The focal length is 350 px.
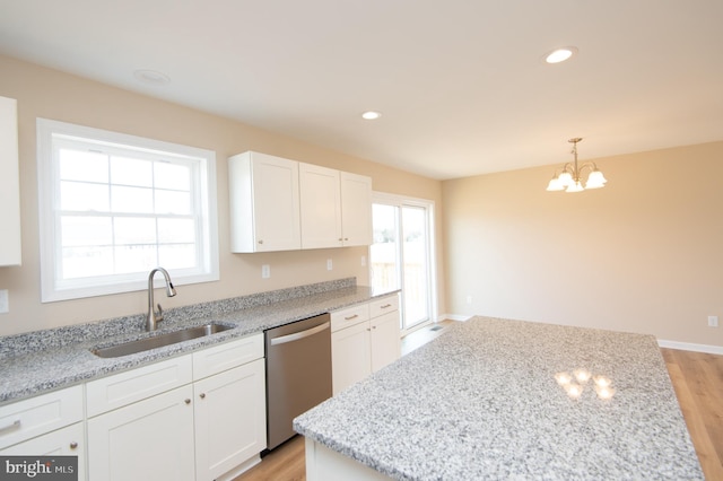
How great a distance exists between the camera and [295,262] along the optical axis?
3.28m

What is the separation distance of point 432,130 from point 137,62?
7.47 feet

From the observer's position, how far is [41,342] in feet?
6.00

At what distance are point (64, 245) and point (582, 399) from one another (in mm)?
2660

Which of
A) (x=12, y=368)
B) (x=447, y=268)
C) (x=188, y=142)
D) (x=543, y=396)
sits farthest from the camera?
(x=447, y=268)

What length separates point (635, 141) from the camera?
149 inches

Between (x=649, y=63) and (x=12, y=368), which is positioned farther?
(x=649, y=63)

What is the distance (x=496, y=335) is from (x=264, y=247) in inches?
68.4

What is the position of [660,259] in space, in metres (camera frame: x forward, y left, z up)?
(4.22, -3.65, -0.23)

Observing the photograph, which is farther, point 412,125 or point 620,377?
point 412,125

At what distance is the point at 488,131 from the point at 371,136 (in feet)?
3.65

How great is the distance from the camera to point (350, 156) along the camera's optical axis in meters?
4.02

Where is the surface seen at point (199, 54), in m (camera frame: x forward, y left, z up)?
(1.83, 0.86, 0.99)

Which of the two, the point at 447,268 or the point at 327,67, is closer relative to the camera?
the point at 327,67

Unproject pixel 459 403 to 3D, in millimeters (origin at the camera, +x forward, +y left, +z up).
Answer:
(1092, -309, -517)

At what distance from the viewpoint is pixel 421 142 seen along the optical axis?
3.57 meters

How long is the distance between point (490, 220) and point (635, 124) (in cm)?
243

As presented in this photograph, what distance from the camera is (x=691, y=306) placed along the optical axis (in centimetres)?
407

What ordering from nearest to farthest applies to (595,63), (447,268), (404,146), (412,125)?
(595,63), (412,125), (404,146), (447,268)

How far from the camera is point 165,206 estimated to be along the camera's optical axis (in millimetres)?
2496

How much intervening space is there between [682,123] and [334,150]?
3331 mm

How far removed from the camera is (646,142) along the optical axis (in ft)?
12.7

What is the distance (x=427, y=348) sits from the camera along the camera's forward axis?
164 centimetres
